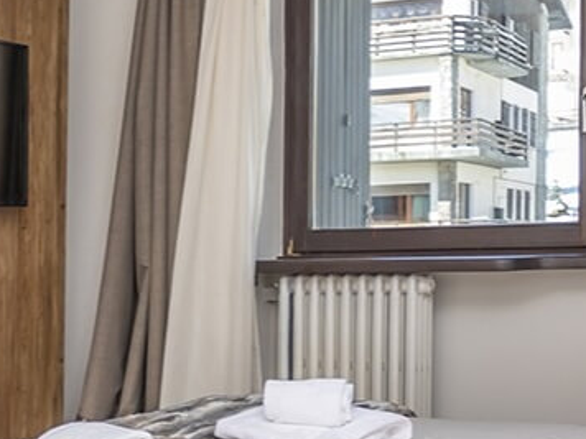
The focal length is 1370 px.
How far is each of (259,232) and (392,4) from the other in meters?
0.80

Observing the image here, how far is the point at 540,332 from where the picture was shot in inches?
153

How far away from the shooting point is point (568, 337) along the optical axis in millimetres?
3852

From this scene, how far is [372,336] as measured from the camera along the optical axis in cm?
397

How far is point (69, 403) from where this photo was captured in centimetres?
447

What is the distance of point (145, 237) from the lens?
4229 millimetres

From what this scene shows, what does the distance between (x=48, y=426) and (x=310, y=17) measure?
1.53 meters

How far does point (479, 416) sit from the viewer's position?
396 centimetres

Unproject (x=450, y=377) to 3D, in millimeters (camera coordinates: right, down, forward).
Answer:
(455, 462, 3995)

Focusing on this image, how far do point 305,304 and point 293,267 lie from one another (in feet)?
0.39

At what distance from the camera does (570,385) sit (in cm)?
385

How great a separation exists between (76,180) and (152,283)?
52 centimetres

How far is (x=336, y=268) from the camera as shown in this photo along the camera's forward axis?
13.2ft

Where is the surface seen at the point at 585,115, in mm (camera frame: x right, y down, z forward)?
(803, -284, 3858)

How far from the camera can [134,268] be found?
4267 millimetres

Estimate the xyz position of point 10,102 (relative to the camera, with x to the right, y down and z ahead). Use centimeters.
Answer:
(-84, -35, 401)

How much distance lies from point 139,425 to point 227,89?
5.32 ft

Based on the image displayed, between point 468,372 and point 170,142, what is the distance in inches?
45.0
